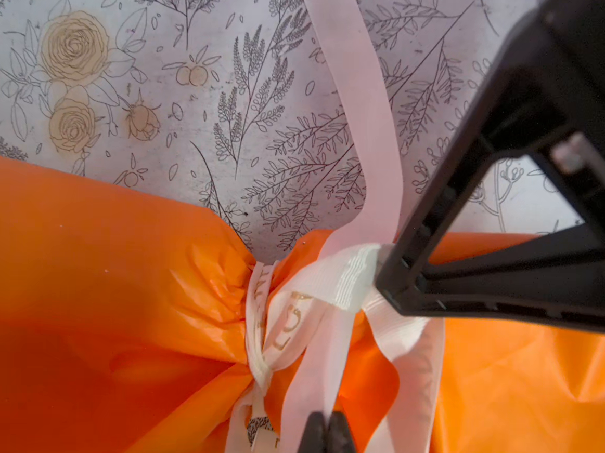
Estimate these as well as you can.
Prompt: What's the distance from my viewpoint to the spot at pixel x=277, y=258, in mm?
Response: 186 millimetres

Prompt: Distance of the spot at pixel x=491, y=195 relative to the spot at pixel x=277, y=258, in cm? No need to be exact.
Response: 12 centimetres

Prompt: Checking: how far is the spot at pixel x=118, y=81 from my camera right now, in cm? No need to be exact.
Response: 20 centimetres

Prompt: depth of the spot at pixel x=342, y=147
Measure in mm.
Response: 185 millimetres

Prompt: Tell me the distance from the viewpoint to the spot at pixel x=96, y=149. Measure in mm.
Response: 200 millimetres

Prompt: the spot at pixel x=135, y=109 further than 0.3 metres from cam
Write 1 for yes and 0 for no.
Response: 0

